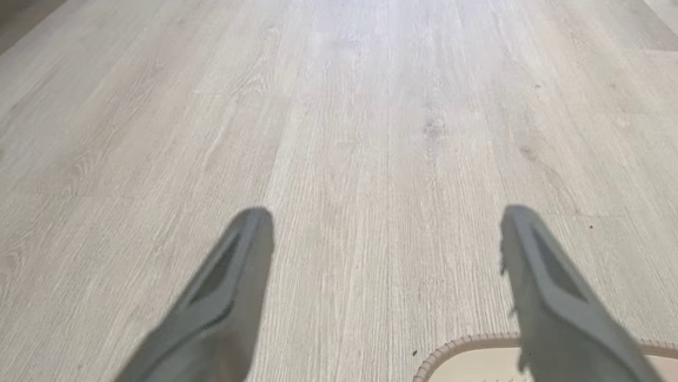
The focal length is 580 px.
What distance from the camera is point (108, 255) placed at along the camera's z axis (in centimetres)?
82.0

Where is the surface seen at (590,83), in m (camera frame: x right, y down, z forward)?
(0.545, -0.235, 1.186)

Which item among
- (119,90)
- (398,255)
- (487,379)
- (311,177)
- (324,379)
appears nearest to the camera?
(487,379)

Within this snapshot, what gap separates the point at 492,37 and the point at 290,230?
0.813 meters

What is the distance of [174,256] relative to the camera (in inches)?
32.11

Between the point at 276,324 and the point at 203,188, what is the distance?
296 mm

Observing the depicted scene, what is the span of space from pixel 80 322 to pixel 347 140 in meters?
0.500

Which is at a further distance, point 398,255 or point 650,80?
point 650,80

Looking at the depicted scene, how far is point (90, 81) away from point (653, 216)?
42.37 inches

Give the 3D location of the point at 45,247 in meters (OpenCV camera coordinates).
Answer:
(-0.403, 0.075, 0.839)

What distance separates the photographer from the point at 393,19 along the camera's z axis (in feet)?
4.729

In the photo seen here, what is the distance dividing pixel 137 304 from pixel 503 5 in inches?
48.85

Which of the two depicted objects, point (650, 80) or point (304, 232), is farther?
point (650, 80)

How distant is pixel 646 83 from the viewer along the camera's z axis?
1185 mm

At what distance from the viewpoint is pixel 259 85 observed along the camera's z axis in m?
1.173

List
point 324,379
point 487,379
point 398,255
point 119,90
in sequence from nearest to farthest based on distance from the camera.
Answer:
point 487,379 < point 324,379 < point 398,255 < point 119,90

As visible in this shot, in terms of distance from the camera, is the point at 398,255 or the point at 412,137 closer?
the point at 398,255

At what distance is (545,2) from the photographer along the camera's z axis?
5.093 ft

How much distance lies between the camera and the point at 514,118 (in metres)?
1.080

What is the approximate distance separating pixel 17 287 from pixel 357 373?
1.493 ft

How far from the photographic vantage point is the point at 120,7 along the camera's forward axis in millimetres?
1478

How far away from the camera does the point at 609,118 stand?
1.077m

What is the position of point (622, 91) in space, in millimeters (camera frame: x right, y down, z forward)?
(605, -213, 1160)
